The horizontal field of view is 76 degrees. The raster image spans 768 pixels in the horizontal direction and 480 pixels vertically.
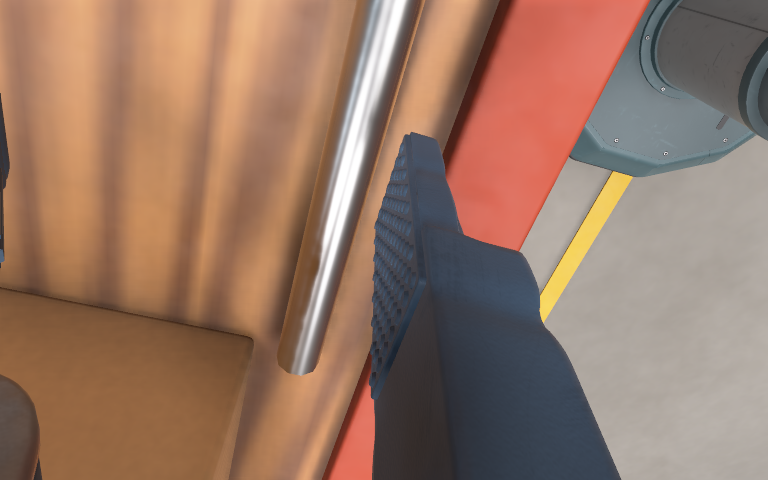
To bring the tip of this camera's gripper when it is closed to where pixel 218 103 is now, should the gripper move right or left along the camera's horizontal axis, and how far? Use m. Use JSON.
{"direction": "left", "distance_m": 0.060}

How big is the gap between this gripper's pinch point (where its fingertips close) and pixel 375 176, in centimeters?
4.8

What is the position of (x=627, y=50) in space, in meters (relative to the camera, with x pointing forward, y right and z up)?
(0.776, 0.385, 0.299)

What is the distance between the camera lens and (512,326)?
73mm

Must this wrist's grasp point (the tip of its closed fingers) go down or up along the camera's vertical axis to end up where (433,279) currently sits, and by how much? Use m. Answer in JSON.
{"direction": "down", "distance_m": 0.024}

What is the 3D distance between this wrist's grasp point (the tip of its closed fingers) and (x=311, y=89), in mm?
53

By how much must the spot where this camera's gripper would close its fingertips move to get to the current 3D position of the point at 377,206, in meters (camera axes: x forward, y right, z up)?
(0.055, -0.003, -0.004)

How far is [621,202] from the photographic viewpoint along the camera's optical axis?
3.776 feet

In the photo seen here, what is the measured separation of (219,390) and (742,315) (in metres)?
1.552

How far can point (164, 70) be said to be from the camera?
0.555ft

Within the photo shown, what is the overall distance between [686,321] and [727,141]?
677 mm

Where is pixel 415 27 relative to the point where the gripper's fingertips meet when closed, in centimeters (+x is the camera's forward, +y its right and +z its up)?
(0.7, 0.9, 4.8)

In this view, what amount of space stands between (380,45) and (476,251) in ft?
0.284

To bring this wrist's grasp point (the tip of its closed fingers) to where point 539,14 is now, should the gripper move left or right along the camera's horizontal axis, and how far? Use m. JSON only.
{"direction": "right", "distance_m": 0.045}

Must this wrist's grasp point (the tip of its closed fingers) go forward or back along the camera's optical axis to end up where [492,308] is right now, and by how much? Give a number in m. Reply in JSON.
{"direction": "back", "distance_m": 0.068}

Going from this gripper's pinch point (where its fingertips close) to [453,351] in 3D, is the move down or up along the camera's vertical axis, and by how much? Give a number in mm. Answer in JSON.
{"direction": "down", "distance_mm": 32}

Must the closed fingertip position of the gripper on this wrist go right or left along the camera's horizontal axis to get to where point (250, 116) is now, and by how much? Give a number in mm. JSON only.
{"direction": "left", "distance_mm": 49}

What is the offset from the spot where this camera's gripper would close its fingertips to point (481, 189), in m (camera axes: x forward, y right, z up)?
(0.034, 0.034, 0.001)

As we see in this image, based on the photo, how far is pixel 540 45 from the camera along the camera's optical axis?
5.93 inches

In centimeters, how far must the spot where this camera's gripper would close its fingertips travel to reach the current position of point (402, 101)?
4.5
